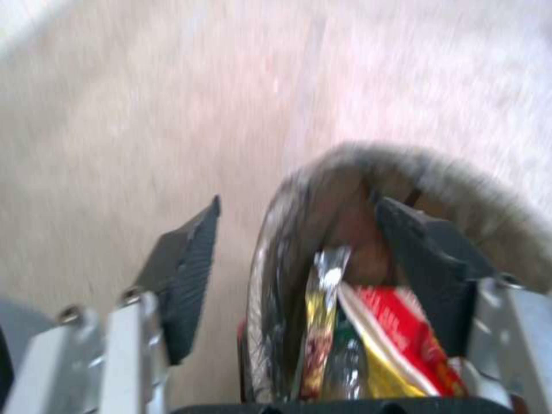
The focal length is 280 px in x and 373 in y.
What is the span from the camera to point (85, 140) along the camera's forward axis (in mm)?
512

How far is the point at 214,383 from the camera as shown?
0.36 m

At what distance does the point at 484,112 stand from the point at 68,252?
77.7 cm

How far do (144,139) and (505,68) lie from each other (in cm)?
78.8

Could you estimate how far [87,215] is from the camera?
44.4 centimetres

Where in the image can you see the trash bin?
[345,239]

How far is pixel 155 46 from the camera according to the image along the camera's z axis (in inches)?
25.38

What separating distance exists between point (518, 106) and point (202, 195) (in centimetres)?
64.8

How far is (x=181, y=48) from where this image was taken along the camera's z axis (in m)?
0.64

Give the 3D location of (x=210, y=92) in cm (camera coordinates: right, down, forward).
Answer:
(-13.2, -18.1, 57.0)

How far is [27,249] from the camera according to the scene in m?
0.42

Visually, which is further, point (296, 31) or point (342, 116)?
point (296, 31)

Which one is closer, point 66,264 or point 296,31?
point 66,264

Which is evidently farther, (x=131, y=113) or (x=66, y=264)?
(x=131, y=113)

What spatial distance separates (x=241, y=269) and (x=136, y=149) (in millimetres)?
268

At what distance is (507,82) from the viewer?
60.1 centimetres

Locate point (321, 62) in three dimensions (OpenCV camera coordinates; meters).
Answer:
(0.104, -0.249, 0.621)

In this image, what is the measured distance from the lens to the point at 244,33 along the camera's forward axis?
0.67 meters
